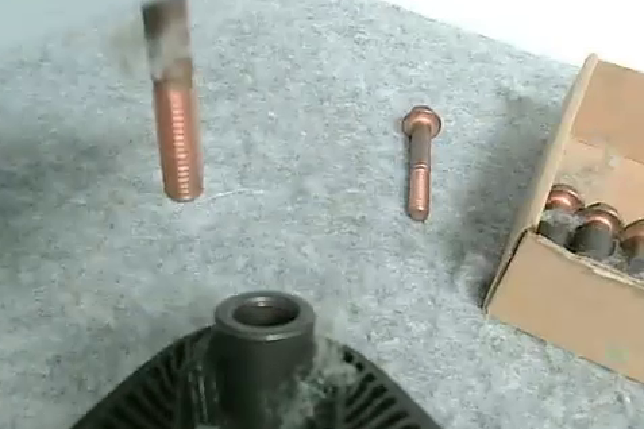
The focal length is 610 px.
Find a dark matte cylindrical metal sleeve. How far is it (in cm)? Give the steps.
Location: (263, 394)
Edge pixels: (219, 394), (307, 394)
Apparent size = 307 - 219 = 88 px
Physical size ≈ 1.6 cm
Depth = focal length × physical size / apparent size = 610 × 1.6 / 88 = 11.1 cm
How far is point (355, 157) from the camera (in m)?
0.312
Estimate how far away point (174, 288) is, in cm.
23.8
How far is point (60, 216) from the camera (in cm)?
25.9
